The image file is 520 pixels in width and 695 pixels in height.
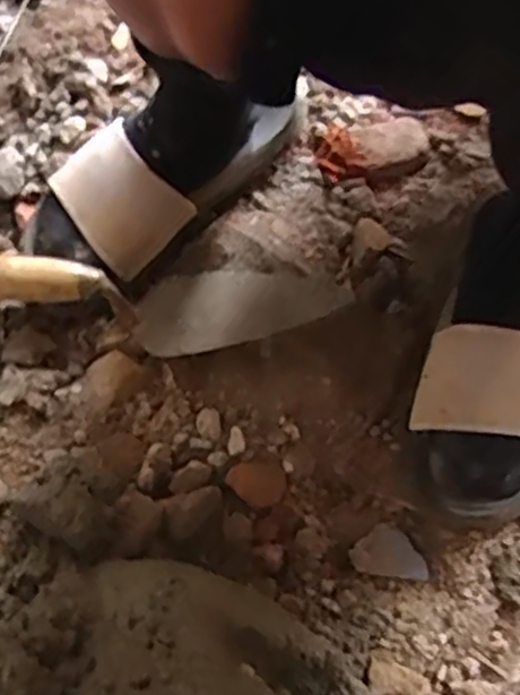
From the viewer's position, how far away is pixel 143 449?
0.554m

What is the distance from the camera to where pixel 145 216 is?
1.901 feet

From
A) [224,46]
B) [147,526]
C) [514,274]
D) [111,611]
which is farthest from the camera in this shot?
[514,274]

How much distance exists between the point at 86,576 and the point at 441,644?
0.244 meters

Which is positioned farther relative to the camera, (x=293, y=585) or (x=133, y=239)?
(x=133, y=239)

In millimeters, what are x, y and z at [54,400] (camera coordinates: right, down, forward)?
(-159, 40, 572)

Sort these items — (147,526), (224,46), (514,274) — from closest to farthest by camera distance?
(224,46), (147,526), (514,274)

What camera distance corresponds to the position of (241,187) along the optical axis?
655 mm

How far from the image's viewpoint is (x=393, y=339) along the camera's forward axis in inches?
24.69

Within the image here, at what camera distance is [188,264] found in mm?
628

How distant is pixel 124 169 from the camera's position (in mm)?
564

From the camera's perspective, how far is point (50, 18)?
2.395ft

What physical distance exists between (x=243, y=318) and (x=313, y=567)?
0.617 ft

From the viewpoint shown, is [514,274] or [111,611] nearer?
[111,611]

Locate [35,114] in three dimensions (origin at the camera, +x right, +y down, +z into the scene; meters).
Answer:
(-0.197, -0.200, 0.668)

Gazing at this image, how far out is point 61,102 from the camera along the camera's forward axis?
66.9 cm

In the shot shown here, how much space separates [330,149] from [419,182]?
79 mm

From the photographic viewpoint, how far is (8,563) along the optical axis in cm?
49.5

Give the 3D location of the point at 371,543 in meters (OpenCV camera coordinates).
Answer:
(0.080, 0.144, 0.556)

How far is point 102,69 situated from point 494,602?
0.543 metres

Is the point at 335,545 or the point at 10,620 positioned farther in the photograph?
the point at 335,545

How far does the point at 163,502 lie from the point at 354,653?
165 millimetres

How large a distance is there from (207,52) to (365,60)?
0.575 feet
